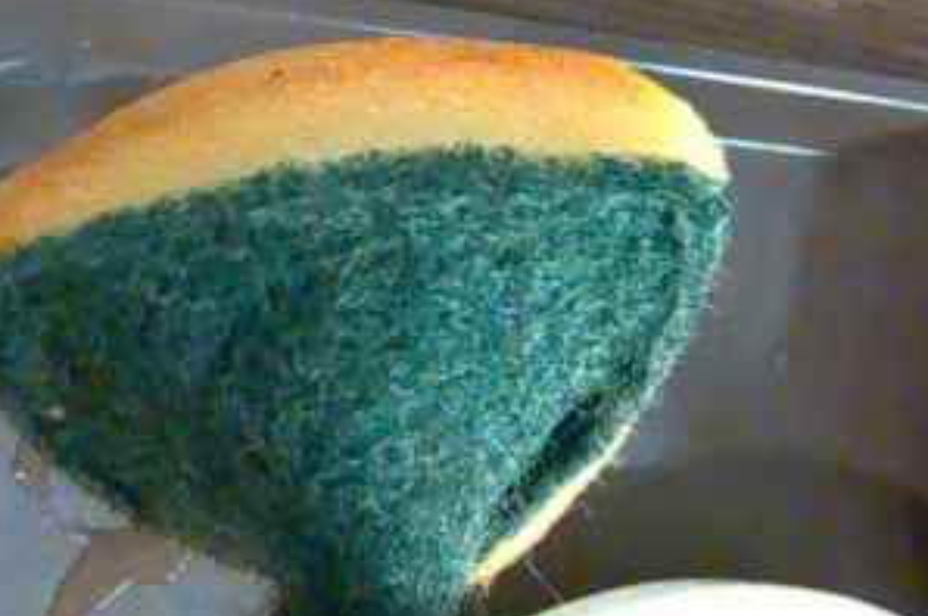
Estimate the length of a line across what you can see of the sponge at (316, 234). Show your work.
Actual size ≈ 4.4 cm
Opposite edges: (164, 91), (584, 485)
Size in the image = √((584 - 164)² + (485 - 91)²) = 576 px
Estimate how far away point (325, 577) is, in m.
0.070
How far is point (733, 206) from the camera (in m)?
0.203
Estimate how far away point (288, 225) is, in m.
0.068
